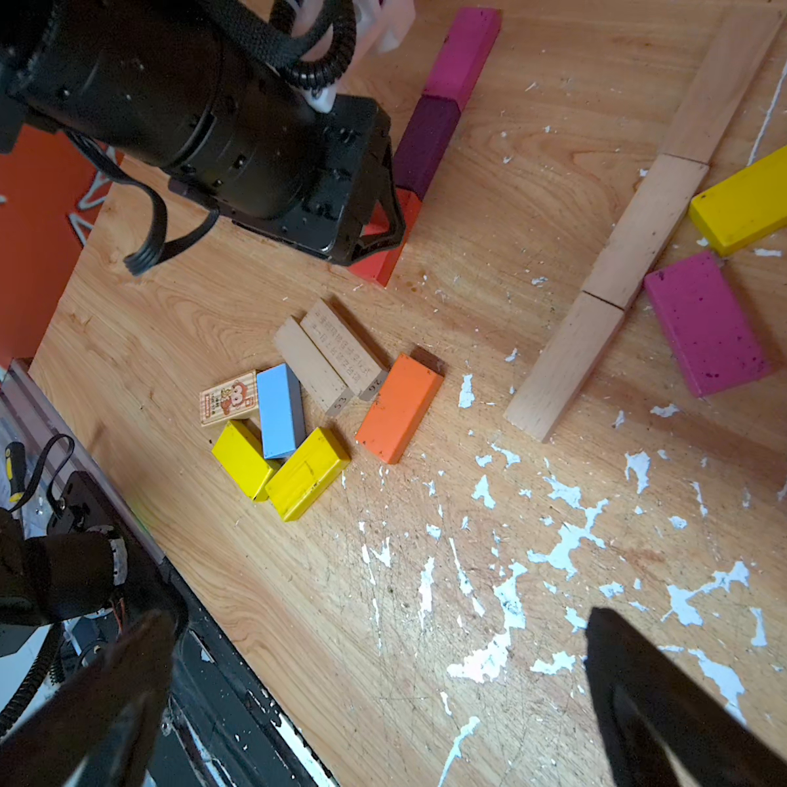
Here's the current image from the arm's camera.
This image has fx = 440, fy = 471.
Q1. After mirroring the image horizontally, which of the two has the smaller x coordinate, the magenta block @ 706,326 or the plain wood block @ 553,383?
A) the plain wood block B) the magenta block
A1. B

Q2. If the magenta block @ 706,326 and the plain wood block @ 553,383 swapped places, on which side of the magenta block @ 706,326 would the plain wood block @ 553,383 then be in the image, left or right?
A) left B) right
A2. B

